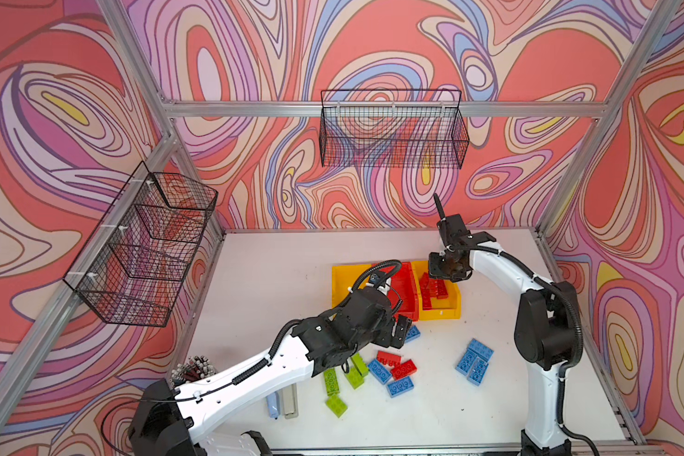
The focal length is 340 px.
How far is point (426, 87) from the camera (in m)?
0.919
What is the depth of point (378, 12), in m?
0.789
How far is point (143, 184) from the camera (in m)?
0.809
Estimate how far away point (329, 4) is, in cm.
77.9
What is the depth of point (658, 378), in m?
0.775
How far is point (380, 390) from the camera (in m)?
0.870
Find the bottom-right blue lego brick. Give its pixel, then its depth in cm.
(477, 373), 88.3 cm
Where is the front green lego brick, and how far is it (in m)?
(339, 407), 0.832 m
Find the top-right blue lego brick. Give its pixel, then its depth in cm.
(477, 349), 92.6 cm
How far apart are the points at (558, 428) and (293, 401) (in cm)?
57.1
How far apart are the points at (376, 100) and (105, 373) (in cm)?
93.5
